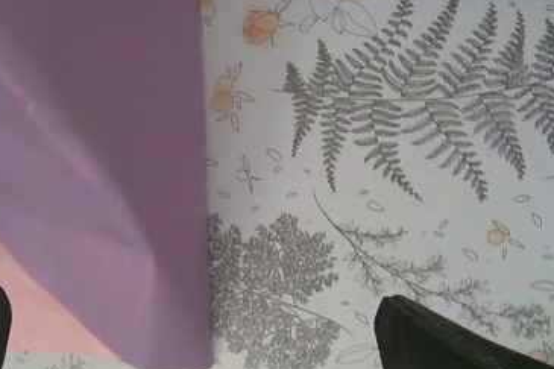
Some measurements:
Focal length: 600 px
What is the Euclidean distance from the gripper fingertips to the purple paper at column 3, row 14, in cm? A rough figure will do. 13 cm
